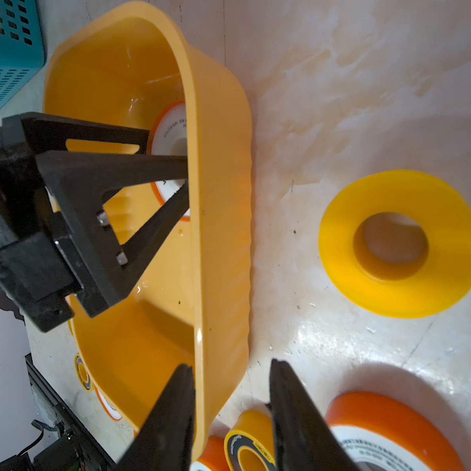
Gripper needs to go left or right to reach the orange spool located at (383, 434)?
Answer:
right
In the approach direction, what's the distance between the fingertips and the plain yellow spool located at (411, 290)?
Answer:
about 2.4 cm
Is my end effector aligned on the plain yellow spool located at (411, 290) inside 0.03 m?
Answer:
no
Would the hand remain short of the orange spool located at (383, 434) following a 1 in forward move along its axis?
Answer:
no
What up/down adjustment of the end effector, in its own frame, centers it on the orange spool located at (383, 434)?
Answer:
5.3 cm down
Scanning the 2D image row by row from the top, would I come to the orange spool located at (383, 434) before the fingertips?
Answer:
no
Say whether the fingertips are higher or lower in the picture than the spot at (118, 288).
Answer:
lower
